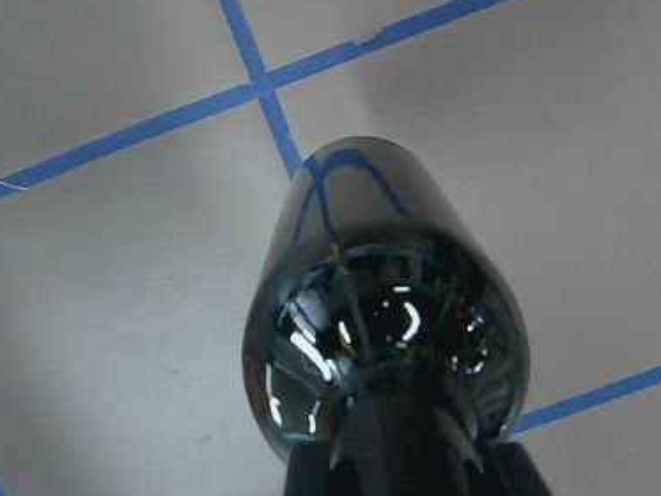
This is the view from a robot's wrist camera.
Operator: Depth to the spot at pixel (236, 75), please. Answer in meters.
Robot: It's 0.441 meters away.
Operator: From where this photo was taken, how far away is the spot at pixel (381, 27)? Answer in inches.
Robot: The depth is 17.0 inches.
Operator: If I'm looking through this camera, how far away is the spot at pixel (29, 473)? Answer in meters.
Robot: It's 0.505 meters away.
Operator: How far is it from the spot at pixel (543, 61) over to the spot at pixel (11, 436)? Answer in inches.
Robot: 14.7 inches or so.
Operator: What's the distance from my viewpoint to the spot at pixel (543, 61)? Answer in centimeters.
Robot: Maybe 43.6 centimeters.
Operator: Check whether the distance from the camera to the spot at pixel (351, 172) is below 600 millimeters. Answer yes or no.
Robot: Yes
